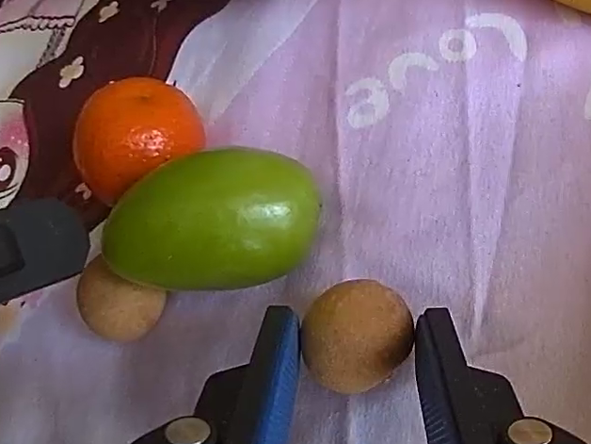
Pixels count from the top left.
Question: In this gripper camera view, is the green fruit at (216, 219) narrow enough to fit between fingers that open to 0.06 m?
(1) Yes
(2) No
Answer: 1

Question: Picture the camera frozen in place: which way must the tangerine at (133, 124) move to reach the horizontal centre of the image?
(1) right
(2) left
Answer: 1

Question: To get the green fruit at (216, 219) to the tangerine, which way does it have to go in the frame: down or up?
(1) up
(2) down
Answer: 1

